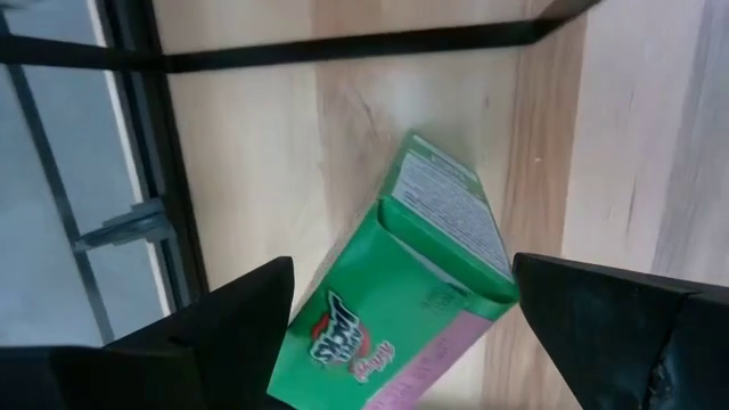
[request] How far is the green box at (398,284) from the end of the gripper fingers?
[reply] That's about 0.8 inches.
